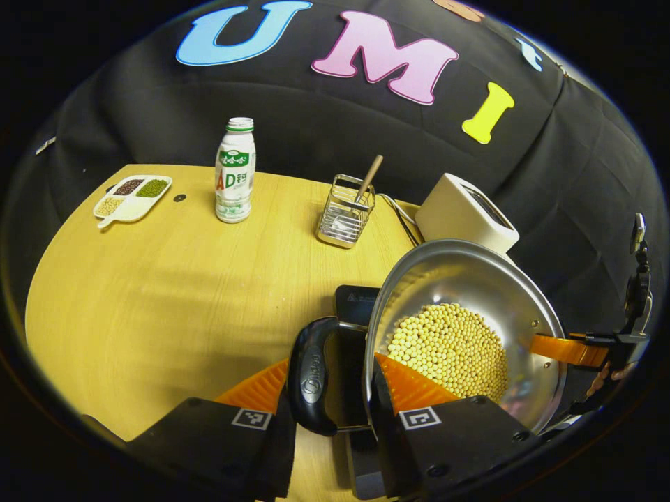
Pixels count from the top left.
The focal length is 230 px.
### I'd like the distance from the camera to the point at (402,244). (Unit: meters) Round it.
0.46 m

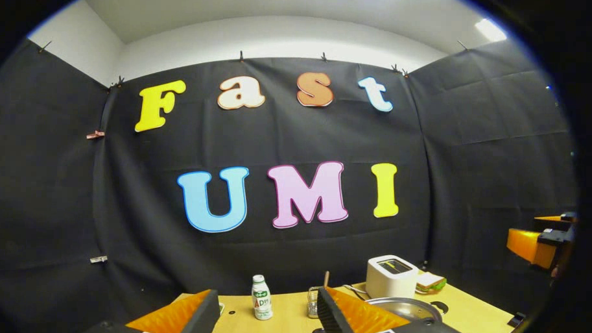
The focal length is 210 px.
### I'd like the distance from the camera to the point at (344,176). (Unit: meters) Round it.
0.97 m

